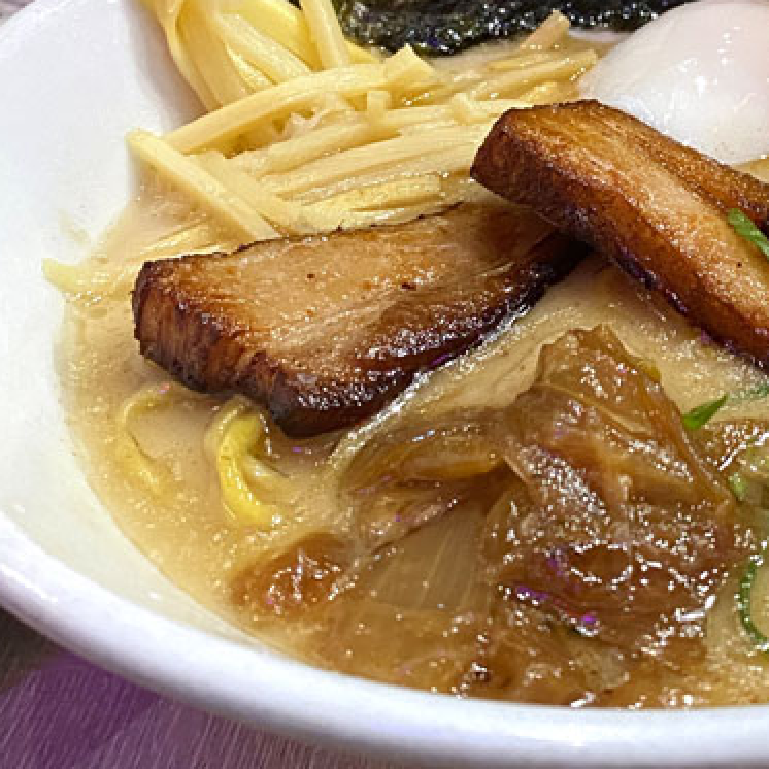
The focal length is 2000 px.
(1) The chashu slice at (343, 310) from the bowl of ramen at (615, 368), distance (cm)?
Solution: 5.0
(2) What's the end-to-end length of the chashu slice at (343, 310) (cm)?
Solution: 6.7
